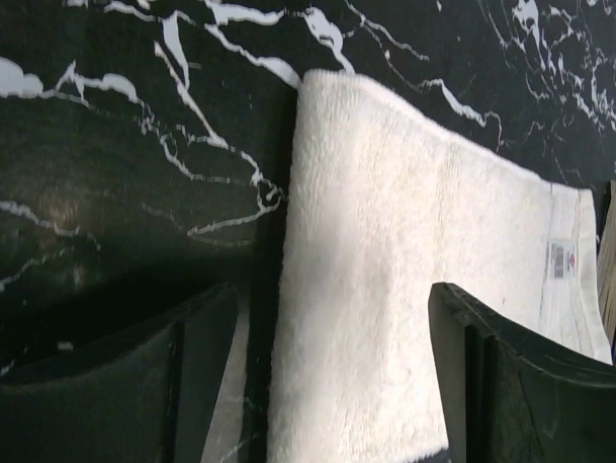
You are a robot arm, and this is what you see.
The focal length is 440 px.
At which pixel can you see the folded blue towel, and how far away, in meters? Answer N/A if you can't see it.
N/A
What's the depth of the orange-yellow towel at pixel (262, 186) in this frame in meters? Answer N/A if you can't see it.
N/A
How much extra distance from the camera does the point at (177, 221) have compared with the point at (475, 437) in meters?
0.053m
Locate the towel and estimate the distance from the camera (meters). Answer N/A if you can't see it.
(401, 244), 0.190m
